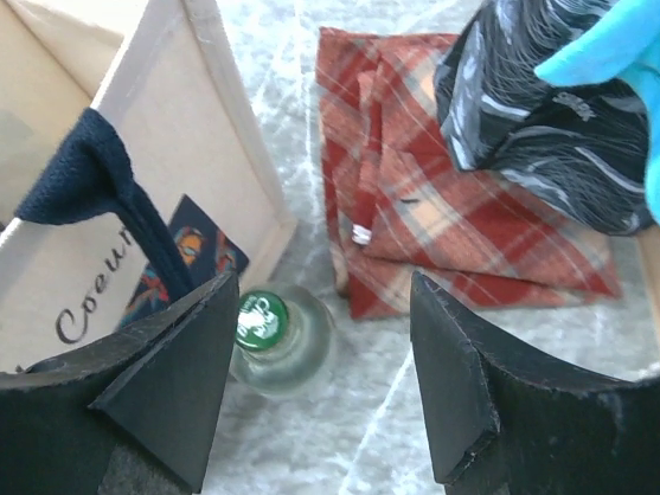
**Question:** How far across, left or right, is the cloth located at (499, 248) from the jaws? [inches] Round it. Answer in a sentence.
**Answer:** The left-right offset of the cloth located at (499, 248) with respect to the end effector is 5 in to the right.

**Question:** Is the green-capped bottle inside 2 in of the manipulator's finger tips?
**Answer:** No.

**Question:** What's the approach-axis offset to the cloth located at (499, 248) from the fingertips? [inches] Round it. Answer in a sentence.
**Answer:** The along-axis distance from the fingertips to the cloth located at (499, 248) works out to 5 in.

